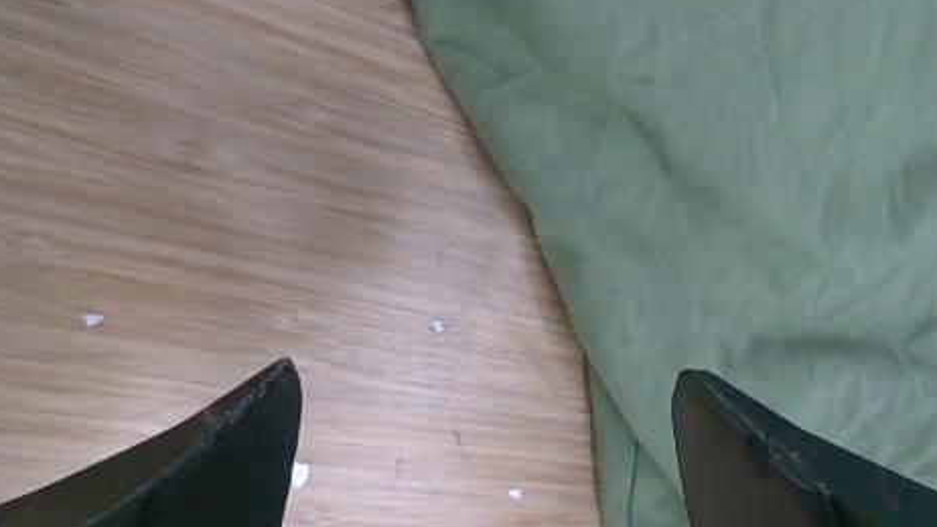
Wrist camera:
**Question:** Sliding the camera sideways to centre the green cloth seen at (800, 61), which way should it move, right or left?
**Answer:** right

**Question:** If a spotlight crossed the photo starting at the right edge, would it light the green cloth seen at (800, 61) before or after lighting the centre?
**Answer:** before

